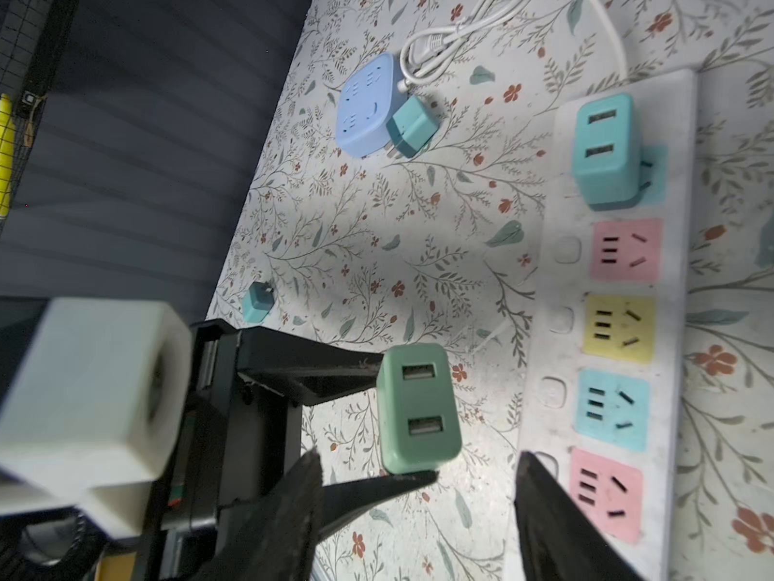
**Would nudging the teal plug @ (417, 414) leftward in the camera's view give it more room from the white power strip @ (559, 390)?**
yes

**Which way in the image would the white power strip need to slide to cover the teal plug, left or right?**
left

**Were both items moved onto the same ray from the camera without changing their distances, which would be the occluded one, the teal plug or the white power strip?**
the white power strip

